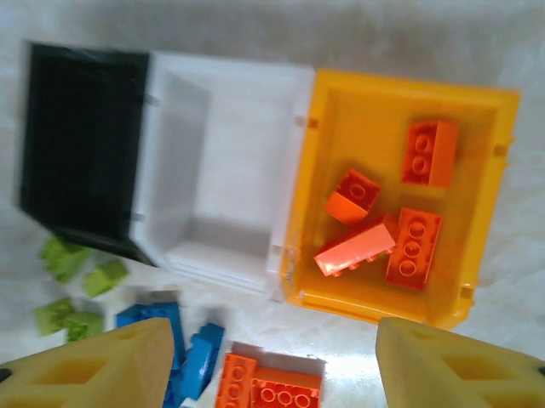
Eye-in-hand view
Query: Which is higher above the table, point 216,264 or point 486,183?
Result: point 486,183
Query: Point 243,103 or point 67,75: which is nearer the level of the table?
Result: point 243,103
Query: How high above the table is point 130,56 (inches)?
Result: 3.1 inches
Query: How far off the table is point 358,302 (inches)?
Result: 1.7 inches
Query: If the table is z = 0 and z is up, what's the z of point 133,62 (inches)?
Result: 3.1 inches
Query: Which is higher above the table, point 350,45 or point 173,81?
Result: point 173,81
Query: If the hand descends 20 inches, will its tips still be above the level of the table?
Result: no
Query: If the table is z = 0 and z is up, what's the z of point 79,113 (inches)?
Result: 1.0 inches
